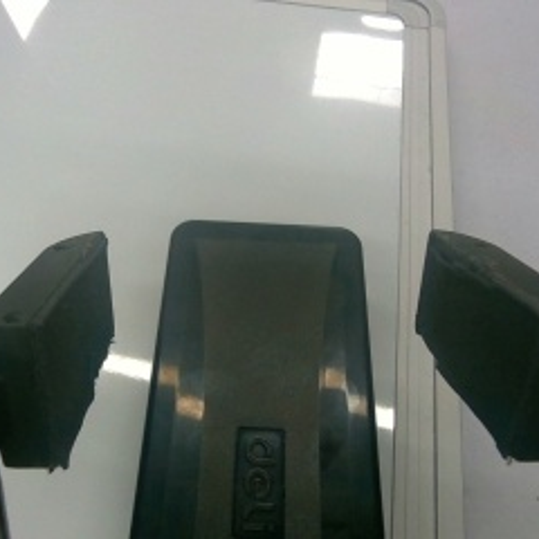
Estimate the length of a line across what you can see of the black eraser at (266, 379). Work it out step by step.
Actual size ~ 4.8 cm
Endpoints: (153, 379), (371, 379)
Apparent size = 371 - 153 = 218 px
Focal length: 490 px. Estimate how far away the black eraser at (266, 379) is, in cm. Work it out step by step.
Depth = focal length * actual size / apparent size = 490 * 4.8 / 218 = 10.8 cm
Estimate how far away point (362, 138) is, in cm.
18.4
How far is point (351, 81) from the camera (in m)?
0.198
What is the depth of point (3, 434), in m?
0.072
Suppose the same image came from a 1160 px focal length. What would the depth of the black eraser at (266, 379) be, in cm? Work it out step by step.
Depth = focal length * actual size / apparent size = 1160 * 4.8 / 218 = 25.5 cm
